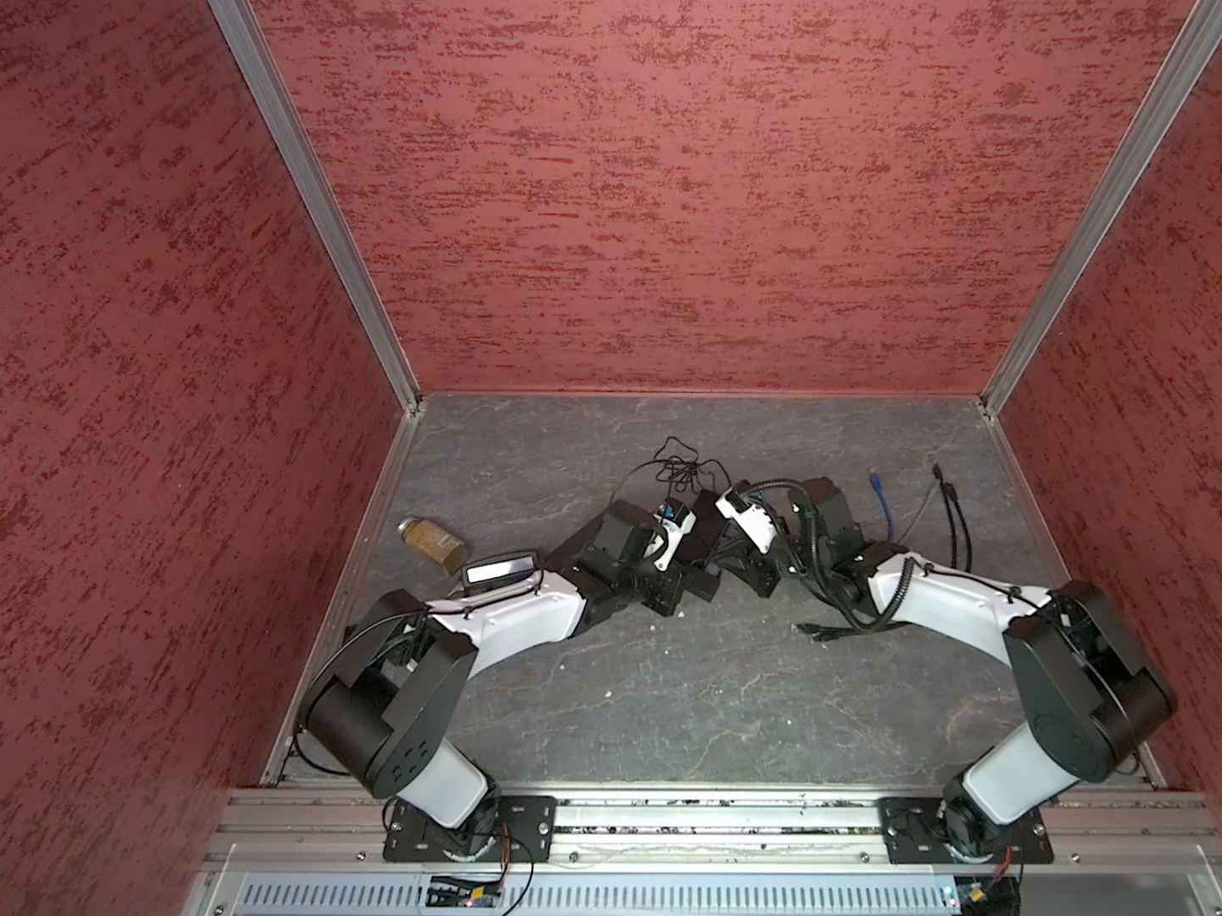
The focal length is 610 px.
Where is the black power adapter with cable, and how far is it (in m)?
(678, 460), 1.131 m
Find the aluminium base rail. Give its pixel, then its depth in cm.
(597, 833), 76.5 cm
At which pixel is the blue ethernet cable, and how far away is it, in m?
(873, 475), 1.114 m
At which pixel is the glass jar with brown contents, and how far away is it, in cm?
(427, 540), 96.4 cm
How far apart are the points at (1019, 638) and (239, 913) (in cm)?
89.3
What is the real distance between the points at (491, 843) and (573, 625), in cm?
31.8
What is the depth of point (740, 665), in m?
0.894
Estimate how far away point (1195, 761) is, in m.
0.796
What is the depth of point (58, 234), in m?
0.554
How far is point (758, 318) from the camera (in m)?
1.127
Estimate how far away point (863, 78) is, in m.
0.816
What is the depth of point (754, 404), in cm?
123.5
